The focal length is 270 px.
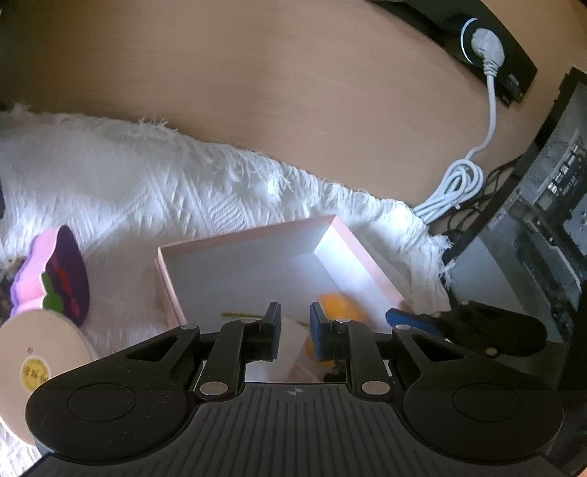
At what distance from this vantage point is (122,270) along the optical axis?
21.0 centimetres

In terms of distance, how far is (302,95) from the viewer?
0.249m

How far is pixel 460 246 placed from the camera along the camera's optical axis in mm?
351

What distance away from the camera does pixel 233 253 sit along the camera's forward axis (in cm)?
23.9

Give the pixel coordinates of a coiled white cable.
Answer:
(455, 187)

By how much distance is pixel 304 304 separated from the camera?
281 millimetres

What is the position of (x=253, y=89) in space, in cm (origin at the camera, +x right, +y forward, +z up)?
(-4.8, 23.6, 15.0)

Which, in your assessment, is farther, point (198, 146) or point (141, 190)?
point (198, 146)

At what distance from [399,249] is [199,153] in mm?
293

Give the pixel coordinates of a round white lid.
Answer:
[37, 367]

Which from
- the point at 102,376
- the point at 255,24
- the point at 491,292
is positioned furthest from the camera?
the point at 491,292

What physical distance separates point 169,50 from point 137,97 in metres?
0.059

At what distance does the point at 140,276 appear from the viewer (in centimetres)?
21.7

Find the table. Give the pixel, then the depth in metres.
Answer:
(293, 91), 0.245 metres

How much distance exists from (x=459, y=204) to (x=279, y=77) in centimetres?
29.1

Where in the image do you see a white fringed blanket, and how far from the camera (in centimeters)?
(165, 183), 22.2 centimeters

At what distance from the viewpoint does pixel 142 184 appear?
21.2 cm

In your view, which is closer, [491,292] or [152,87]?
[152,87]

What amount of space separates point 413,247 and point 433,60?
26.7cm

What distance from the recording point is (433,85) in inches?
9.82

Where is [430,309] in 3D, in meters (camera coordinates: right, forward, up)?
(0.176, 0.338, -0.094)
